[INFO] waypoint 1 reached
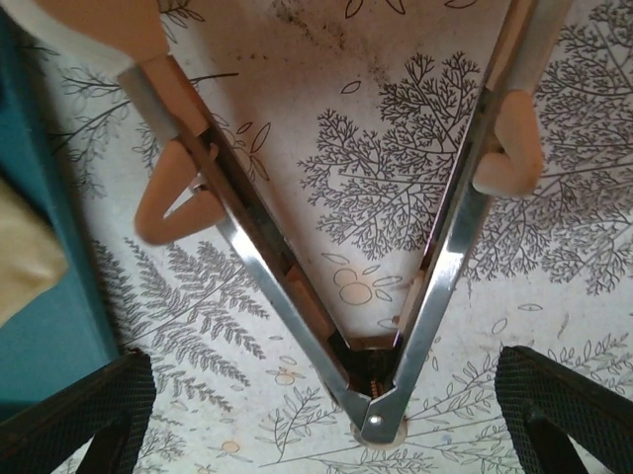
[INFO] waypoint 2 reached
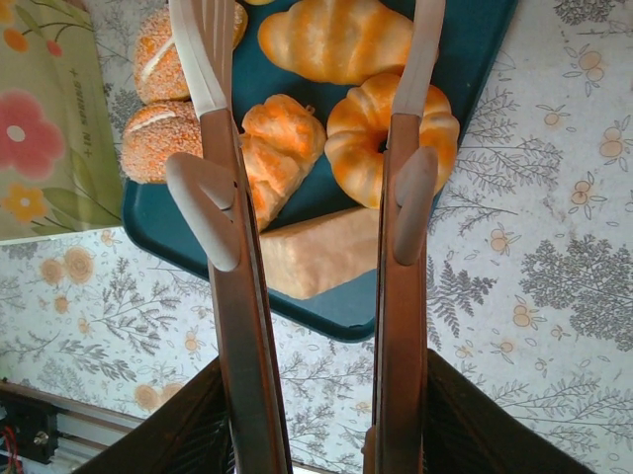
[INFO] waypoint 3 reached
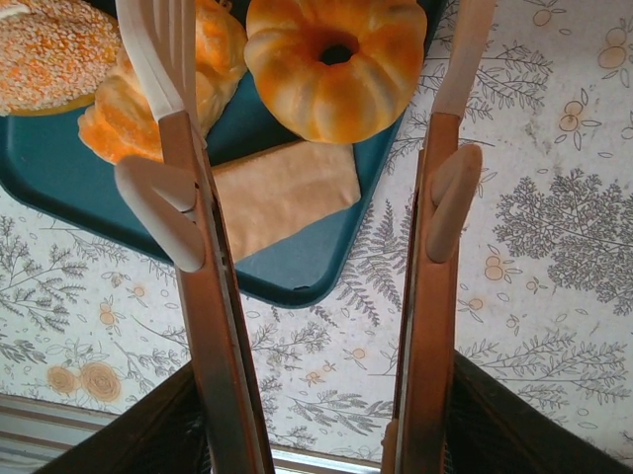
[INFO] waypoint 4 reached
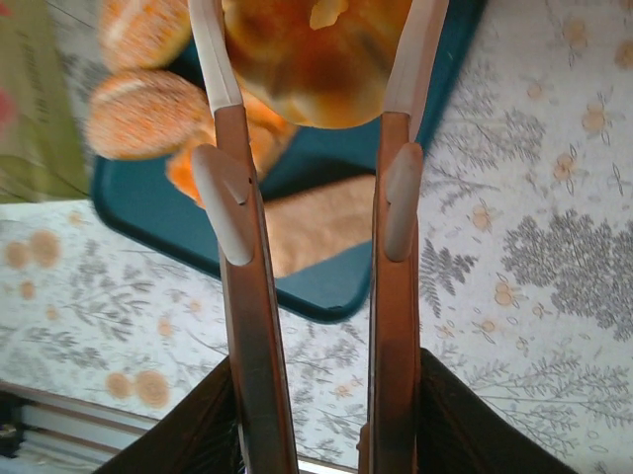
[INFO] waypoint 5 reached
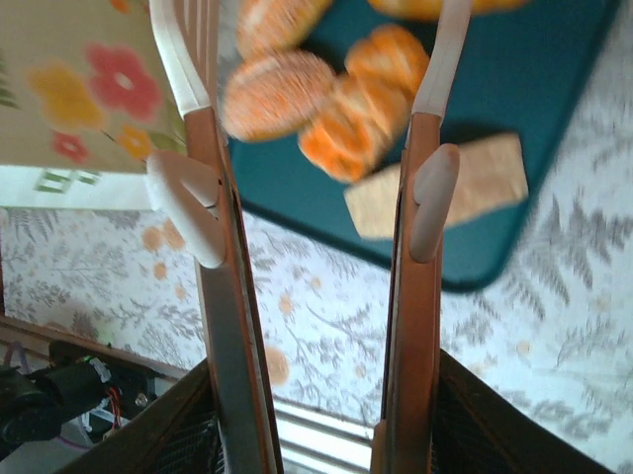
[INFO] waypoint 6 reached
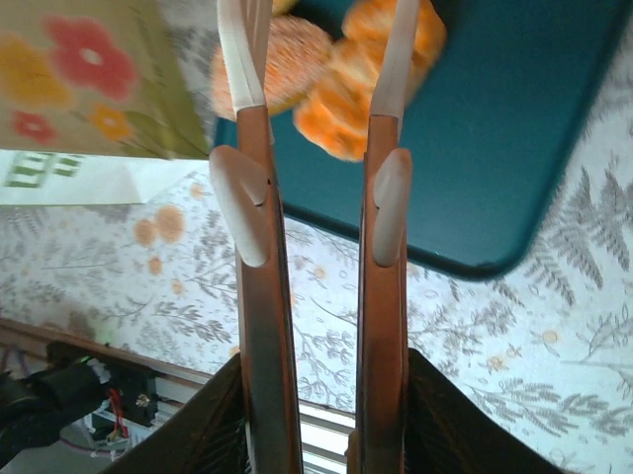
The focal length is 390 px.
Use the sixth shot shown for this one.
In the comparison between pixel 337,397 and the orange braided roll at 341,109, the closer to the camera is the orange braided roll at 341,109.
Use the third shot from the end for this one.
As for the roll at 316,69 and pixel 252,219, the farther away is the roll at 316,69.
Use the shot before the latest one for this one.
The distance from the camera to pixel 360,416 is 34.9 centimetres.
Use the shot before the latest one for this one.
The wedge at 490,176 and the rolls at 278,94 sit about 16.5 centimetres from each other.
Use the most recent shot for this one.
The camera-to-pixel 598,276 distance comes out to 24.1 centimetres.
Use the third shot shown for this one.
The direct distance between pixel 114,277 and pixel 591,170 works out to 33.4 centimetres.
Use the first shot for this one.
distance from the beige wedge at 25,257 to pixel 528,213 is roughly 15.9 centimetres
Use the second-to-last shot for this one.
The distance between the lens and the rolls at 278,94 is 29.3 centimetres.
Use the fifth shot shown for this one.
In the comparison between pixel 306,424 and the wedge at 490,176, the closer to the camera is the wedge at 490,176.
